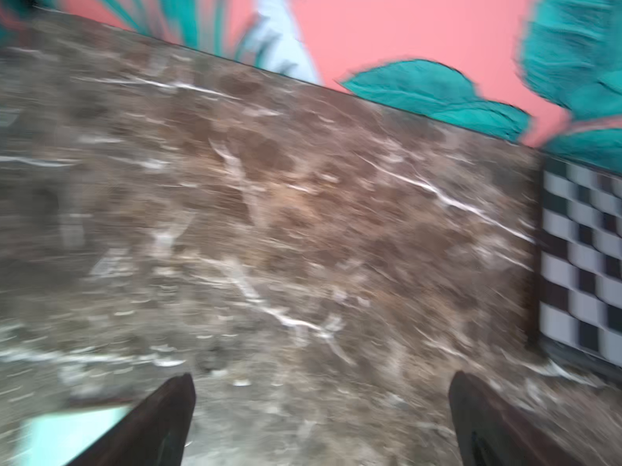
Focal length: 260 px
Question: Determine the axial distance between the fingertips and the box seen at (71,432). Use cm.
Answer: about 9.0 cm

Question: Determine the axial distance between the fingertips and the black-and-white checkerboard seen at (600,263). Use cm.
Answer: about 22.1 cm

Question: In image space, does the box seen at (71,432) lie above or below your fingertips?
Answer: below

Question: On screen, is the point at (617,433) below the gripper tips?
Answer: yep

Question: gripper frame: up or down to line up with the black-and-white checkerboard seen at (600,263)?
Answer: down

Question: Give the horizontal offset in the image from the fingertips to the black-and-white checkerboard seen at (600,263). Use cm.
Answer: right 35.1 cm

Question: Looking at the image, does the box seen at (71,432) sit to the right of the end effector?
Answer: nope

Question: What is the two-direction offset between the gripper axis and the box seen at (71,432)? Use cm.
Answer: left 24.7 cm / down 19.2 cm

